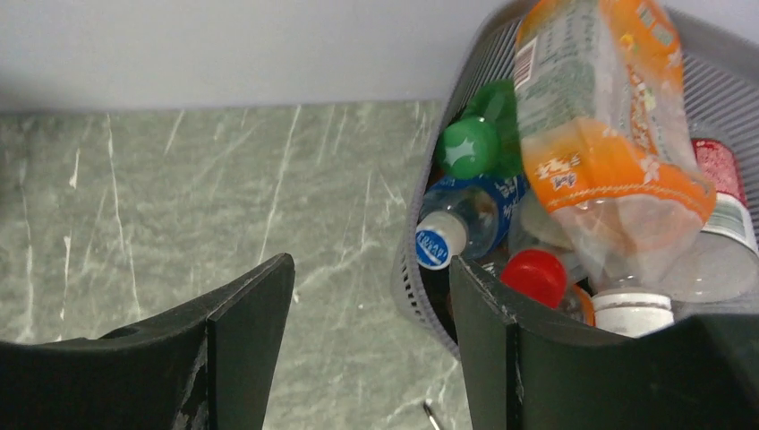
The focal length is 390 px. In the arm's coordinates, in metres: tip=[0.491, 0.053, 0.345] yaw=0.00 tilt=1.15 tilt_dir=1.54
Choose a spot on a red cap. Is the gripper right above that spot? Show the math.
Red cap: at (533, 275)
Spot straight below the gripper: (363, 305)
Gap right in the picture ≈ 0.085 m
Gap up in the picture ≈ 0.001 m
Picture right, in the arm's axes = (cos(yaw), sin(yaw)) = (cos(0.00), sin(0.00)) = (1.000, 0.000)
Picture up, in the arm's axes = (-sin(yaw), cos(yaw)) = (0.000, 1.000)
Move = gap right × picture right + gap up × picture up = 0.085 × (1.000, 0.000) + 0.001 × (0.000, 1.000) = (0.085, 0.001) m
Target = tip + move = (0.491, 0.053) + (0.085, 0.001) = (0.576, 0.054) m
Distance to move = √(0.085² + 0.001²) = 0.085 m
Lined up (within 0.02 m)? 0.085 ≥ 0.02, so no
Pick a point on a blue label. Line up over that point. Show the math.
Blue label: at (430, 244)
Spot straight below the gripper: (363, 305)
Gap right in the picture ≈ 0.038 m
Gap up in the picture ≈ 0.024 m
Picture right, in the arm's axes = (cos(yaw), sin(yaw)) = (cos(0.00), sin(0.00)) = (1.000, 0.000)
Picture up, in the arm's axes = (-sin(yaw), cos(yaw)) = (0.000, 1.000)
Move = gap right × picture right + gap up × picture up = 0.038 × (1.000, 0.000) + 0.024 × (0.000, 1.000) = (0.038, 0.024) m
Target = tip + move = (0.491, 0.053) + (0.038, 0.024) = (0.529, 0.077) m
Distance to move = √(0.038² + 0.024²) = 0.045 m
Already lined up (within 0.02 m)? 0.045 ≥ 0.02, so no
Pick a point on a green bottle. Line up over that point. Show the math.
Green bottle: at (478, 142)
Spot straight below the gripper: (363, 305)
Gap right in the picture ≈ 0.055 m
Gap up in the picture ≈ 0.067 m
Picture right, in the arm's axes = (cos(yaw), sin(yaw)) = (cos(0.00), sin(0.00)) = (1.000, 0.000)
Picture up, in the arm's axes = (-sin(yaw), cos(yaw)) = (0.000, 1.000)
Move = gap right × picture right + gap up × picture up = 0.055 × (1.000, 0.000) + 0.067 × (0.000, 1.000) = (0.055, 0.067) m
Target = tip + move = (0.491, 0.053) + (0.055, 0.067) = (0.546, 0.120) m
Distance to move = √(0.055² + 0.067²) = 0.087 m
Already lined up (within 0.02 m)? 0.087 ≥ 0.02, so no
